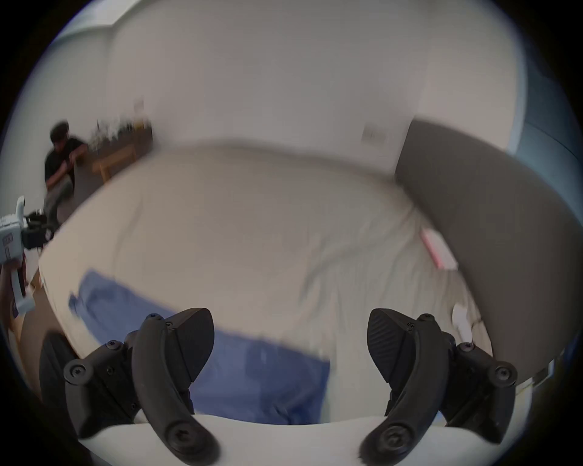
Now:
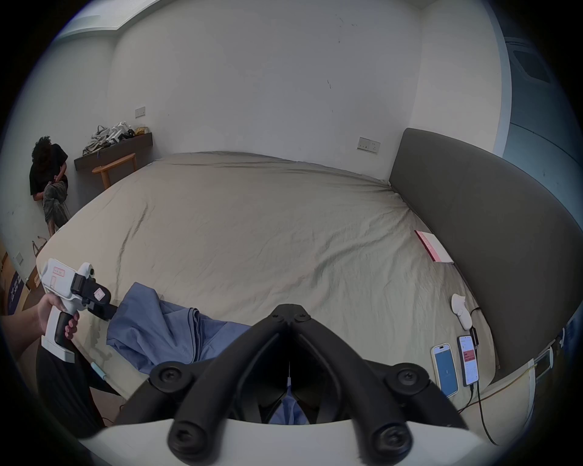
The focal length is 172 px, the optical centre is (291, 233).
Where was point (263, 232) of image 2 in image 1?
[255, 232]
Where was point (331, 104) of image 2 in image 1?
[334, 93]
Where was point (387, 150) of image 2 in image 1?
[393, 142]
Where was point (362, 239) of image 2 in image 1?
[361, 240]
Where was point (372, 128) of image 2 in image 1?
[378, 119]
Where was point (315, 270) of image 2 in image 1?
[306, 275]
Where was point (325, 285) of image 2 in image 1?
[316, 293]
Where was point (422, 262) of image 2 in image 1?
[424, 267]
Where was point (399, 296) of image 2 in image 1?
[395, 306]
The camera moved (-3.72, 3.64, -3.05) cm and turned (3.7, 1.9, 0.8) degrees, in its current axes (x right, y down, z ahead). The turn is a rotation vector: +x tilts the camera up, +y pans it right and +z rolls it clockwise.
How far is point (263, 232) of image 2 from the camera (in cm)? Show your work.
Same point in image 1: (255, 232)
Lens distortion: small
Without the rotation = (255, 232) rotated by (-3.7, -1.9, -0.8) degrees = (249, 244)
Parallax in x = 249 - 263 = -14 px
Pixels from centre = 249 - 291 = -42 px
Depth = (focal length × move right - pixels from centre × move ahead) / parallax = (172 × (-3.72) - (-42) × (-3.05)) / (-14) = (-639.84 - 128.1) / (-14) = -767.94 / (-14) = 54.9 cm
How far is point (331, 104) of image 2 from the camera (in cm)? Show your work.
Same point in image 1: (334, 93)
Lens distortion: too large to triangulate
Depth ≈ 100.5 cm
